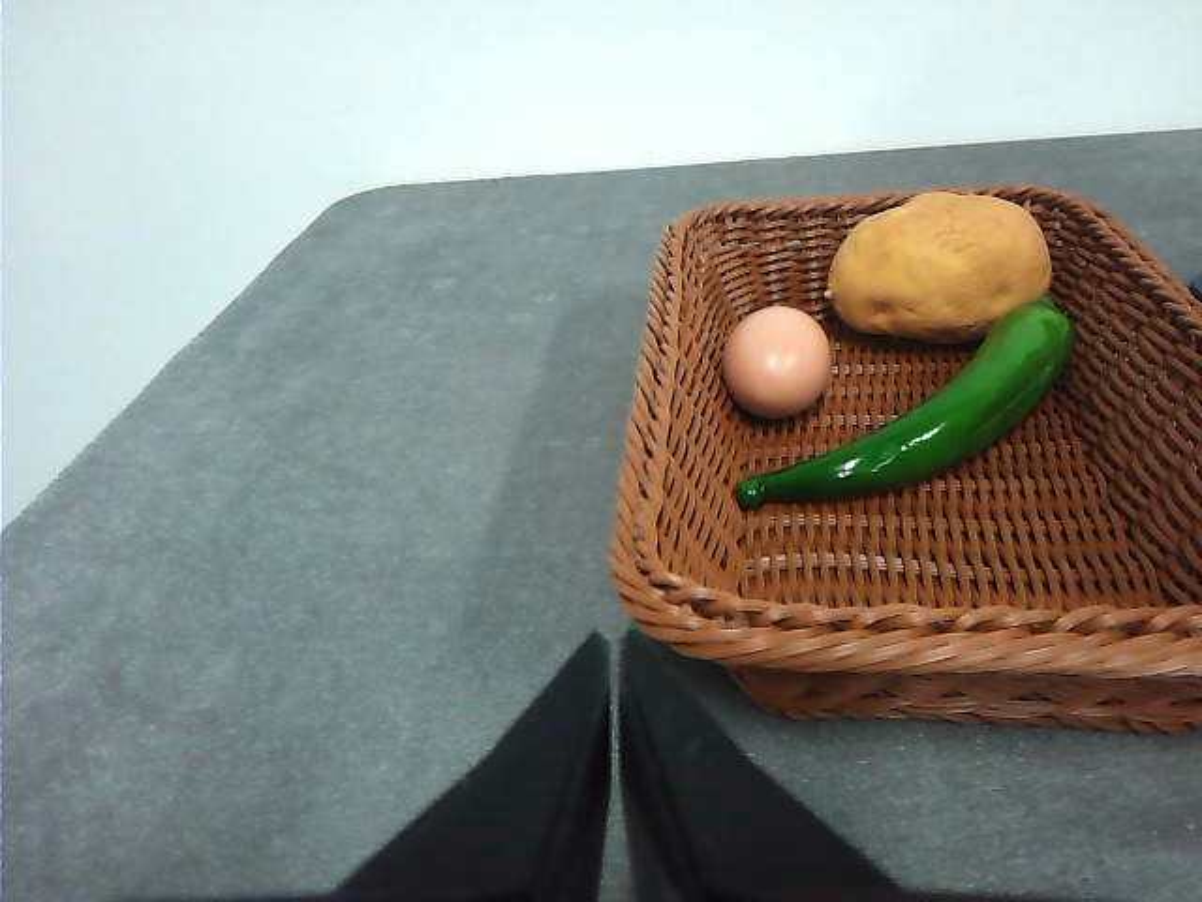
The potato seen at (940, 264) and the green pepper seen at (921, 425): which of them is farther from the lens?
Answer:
The potato is further.
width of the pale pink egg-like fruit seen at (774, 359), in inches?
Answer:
roughly 1.7 inches
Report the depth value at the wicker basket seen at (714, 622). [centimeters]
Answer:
The wicker basket seen at (714, 622) sits about 19.8 centimeters away.
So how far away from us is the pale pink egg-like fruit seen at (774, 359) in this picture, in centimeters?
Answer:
33.1 centimeters.
